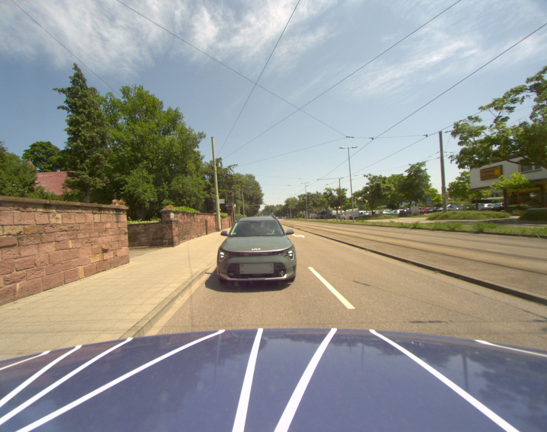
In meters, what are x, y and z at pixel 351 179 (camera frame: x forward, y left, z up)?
(29.46, -10.11, 4.71)

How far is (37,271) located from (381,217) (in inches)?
1682

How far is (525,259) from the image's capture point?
6.75 m

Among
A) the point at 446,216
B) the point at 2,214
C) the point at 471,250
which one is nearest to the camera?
the point at 2,214

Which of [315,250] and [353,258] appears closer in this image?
[353,258]

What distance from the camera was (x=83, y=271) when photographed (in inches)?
210

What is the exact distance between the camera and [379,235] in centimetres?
1450

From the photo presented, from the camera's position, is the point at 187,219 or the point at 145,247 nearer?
the point at 145,247

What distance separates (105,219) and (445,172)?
33.1 metres

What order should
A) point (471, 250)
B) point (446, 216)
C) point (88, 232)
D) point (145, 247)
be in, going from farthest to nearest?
point (446, 216)
point (145, 247)
point (471, 250)
point (88, 232)

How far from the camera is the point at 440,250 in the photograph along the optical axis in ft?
28.4

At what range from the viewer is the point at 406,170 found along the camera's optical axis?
41691 millimetres

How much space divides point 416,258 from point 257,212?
7184 centimetres

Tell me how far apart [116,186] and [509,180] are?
49.2m

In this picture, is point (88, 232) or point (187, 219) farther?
point (187, 219)

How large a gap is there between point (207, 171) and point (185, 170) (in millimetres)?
3575

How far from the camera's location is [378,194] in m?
43.3

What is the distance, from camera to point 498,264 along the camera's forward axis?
20.8 feet

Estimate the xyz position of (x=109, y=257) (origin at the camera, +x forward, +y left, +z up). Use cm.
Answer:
(630, 502, -127)

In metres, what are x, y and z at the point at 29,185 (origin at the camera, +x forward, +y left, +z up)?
(18.21, 21.82, 2.71)

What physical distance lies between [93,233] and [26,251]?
175 cm

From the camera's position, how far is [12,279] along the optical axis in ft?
12.2

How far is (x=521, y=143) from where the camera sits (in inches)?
694
